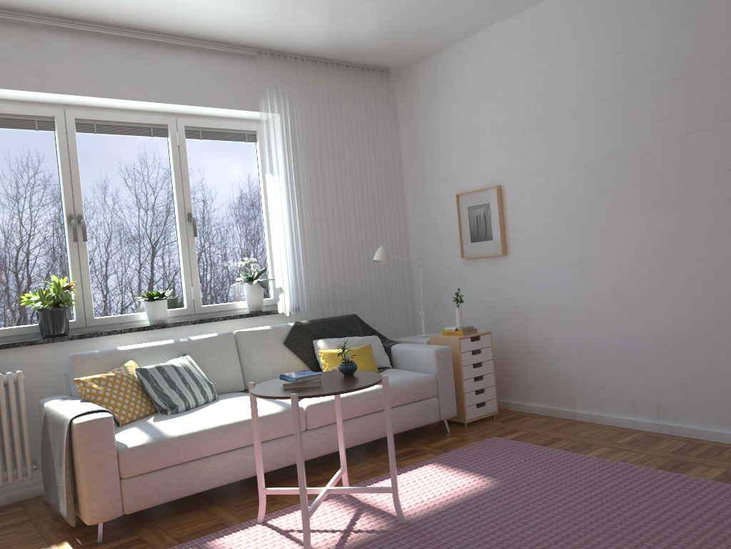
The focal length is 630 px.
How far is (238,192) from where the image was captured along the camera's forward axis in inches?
196

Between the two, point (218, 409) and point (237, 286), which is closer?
point (218, 409)

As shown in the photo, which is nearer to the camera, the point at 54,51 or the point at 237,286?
the point at 54,51

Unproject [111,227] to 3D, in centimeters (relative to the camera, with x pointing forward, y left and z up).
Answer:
(438, 176, 40)

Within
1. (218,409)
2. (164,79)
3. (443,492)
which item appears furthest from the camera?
(164,79)

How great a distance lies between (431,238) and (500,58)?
60.7 inches

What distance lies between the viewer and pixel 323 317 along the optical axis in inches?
197

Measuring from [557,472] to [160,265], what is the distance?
3.00 metres

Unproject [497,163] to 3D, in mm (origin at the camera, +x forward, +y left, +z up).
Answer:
(4799, -998, 925)

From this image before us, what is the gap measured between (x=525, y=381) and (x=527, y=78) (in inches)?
87.0

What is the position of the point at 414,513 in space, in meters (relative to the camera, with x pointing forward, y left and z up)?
(2.98, -0.23, -1.07)

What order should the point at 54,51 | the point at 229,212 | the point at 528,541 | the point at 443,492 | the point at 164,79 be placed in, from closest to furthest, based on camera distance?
the point at 528,541
the point at 443,492
the point at 54,51
the point at 164,79
the point at 229,212

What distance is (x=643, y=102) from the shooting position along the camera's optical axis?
386 cm

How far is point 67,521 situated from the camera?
302cm

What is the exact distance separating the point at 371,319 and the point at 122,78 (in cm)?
260

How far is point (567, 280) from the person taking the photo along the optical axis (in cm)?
440

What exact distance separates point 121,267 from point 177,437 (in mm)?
1682

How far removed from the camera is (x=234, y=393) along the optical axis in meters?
4.09

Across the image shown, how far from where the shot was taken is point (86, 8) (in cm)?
384

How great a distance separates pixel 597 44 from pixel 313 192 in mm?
2267

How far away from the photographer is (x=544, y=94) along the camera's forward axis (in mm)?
4415

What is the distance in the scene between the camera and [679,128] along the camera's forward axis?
3.70 meters

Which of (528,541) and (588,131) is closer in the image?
(528,541)
